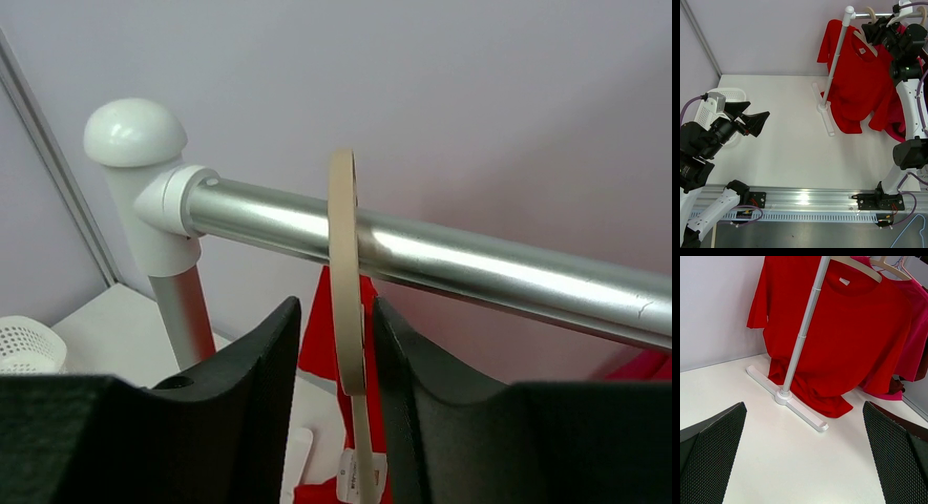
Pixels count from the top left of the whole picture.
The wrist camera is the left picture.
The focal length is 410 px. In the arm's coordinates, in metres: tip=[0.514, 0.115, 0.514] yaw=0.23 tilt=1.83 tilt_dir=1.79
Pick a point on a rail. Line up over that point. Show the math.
Rail: at (474, 269)
Going straight down, the gripper lands at: (337, 301)
Error right in the image: about 0.038 m
Error up in the image: about -0.024 m, ignoring height (the point only appears above the landing spot because of the viewpoint)
Image right, in the arm's axes = (cos(yaw), sin(yaw)) = (cos(0.23), sin(0.23)) = (0.974, 0.228)
Image up, in the arm's axes = (-sin(yaw), cos(yaw)) = (-0.228, 0.974)
Move = error right * image right + error up * image up = 0.038 * (0.974, 0.228) + (-0.024) * (-0.228, 0.974) = (0.042, -0.015) m
New position = tip + move = (0.514, 0.115) + (0.042, -0.015) = (0.556, 0.100) m
Length of the move = sqrt(0.042^2 + (-0.015)^2) = 0.045 m
Lined up already (within 0.02 m)? 0.045 >= 0.02, so no
